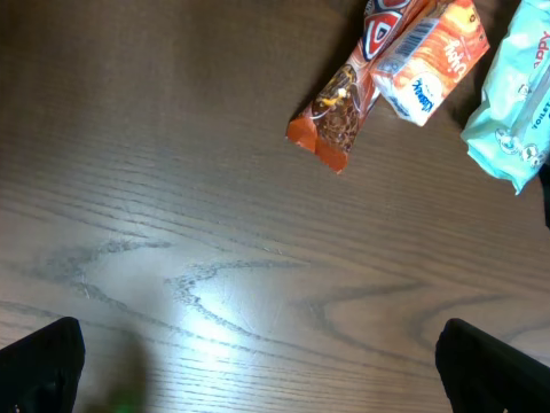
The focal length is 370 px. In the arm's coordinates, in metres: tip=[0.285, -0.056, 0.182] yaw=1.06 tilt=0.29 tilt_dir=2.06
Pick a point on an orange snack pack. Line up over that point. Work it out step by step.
Orange snack pack: pixel (432, 56)
Where the gripper would land: (216, 196)
Error right in the picture ≈ 0.136 m
Error up in the picture ≈ 0.097 m
Picture right, in the arm's axes = (cos(yaw), sin(yaw)) = (cos(1.06), sin(1.06)) = (0.489, 0.872)
Picture up, in the arm's axes = (-sin(yaw), cos(yaw)) = (-0.872, 0.489)
Move = error right × picture right + error up × picture up = 0.136 × (0.489, 0.872) + 0.097 × (-0.872, 0.489) = (-0.018, 0.166) m
Goal = tip + move = (0.285, -0.056) + (-0.018, 0.166) = (0.267, 0.110) m
Length of the move = √((-0.018)² + 0.166²) = 0.167 m
Already lined up (within 0.02 m)? 0.167 ≥ 0.02, so no
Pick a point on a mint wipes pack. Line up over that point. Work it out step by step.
Mint wipes pack: pixel (549, 59)
Where the gripper would land: (216, 196)
Error right in the picture ≈ 0.223 m
Error up in the picture ≈ 0.100 m
Picture right, in the arm's axes = (cos(yaw), sin(yaw)) = (cos(1.06), sin(1.06)) = (0.489, 0.872)
Picture up, in the arm's axes = (-sin(yaw), cos(yaw)) = (-0.872, 0.489)
Move = error right × picture right + error up × picture up = 0.223 × (0.489, 0.872) + 0.100 × (-0.872, 0.489) = (0.022, 0.243) m
Goal = tip + move = (0.285, -0.056) + (0.022, 0.243) = (0.307, 0.187) m
Length of the move = √(0.022² + 0.243²) = 0.244 m
Already lined up (within 0.02 m)? 0.244 ≥ 0.02, so no
